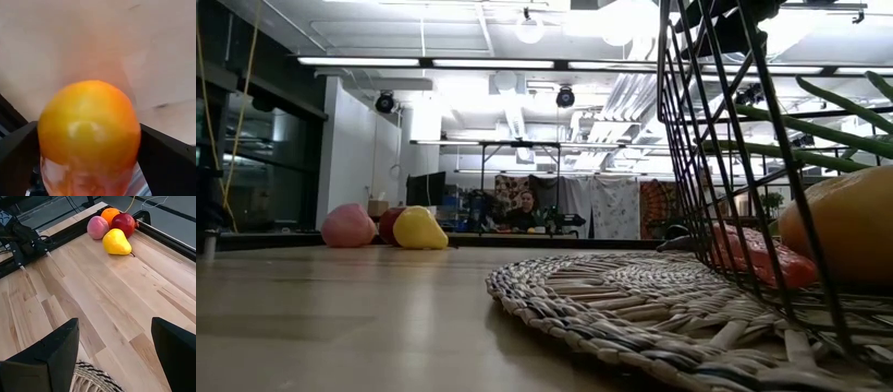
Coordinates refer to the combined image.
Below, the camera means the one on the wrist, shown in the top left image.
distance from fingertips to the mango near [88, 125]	2.9cm
